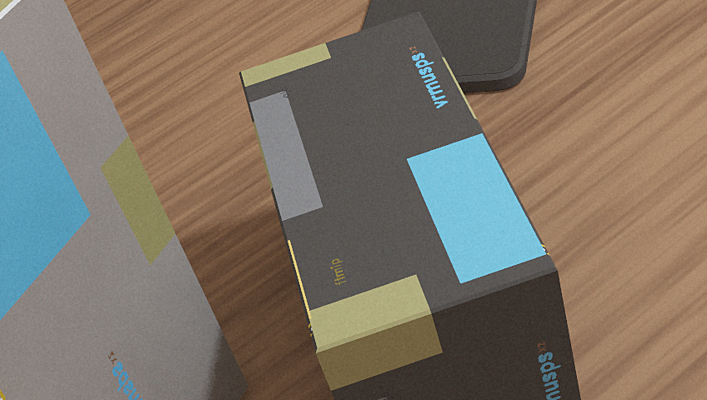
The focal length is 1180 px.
Query: Distance from the box at pixel (406, 227) to the point at (26, 252)? A rough figure will do.
Result: 97 mm
Query: What's the depth to the point at (376, 377)? A rough figure will do.
Result: 297 mm
Query: Looking at this photo, would you say the box at pixel (406, 227) is nearer to the camera than the point at (278, 80)?
Result: yes
Query: In three-dimensional space, how far apart are the point at (653, 217) and the point at (376, 377)? A rough figure will do.
Result: 136 mm
Query: What is the distance between the camera and the point at (133, 217)? A rough figure will do.
Result: 313 mm
Query: how much further back is the point at (653, 217) compared to the point at (26, 252)
A rough figure will do.
Result: 107 mm
Query: dist the point at (278, 80) to the point at (133, 217)? A rough figure will do.
Result: 82 mm
